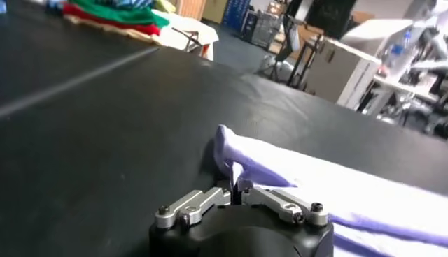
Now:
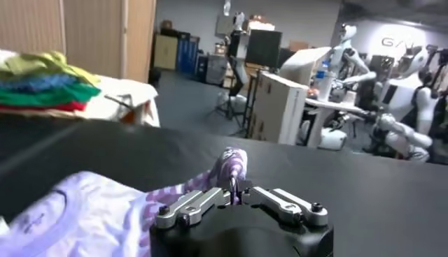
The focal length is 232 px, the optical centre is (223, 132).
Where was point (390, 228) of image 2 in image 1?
out of view
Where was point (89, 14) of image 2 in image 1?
out of view
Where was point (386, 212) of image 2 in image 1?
out of view
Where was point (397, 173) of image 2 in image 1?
out of view
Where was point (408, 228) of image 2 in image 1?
out of view
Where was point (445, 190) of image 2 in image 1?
out of view
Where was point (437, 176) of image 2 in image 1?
out of view
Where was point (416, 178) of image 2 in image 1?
out of view
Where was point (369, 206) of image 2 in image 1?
out of view
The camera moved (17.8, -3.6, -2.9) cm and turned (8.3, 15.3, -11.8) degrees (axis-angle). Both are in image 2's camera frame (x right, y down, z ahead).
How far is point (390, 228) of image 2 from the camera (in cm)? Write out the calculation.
Match in image 1: out of view, so can't triangulate
Depth ≈ 37.2 cm
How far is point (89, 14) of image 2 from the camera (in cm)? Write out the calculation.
Match in image 1: out of view, so can't triangulate
Depth ≈ 193.3 cm
